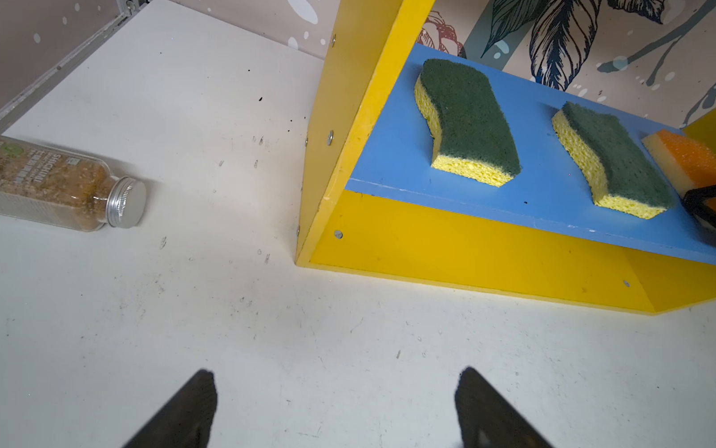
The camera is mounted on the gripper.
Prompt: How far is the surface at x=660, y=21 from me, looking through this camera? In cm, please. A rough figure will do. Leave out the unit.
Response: 48

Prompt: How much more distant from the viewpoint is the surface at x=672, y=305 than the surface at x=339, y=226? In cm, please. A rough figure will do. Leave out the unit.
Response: 10

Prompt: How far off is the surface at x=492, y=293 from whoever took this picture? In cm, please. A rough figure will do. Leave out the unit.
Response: 38

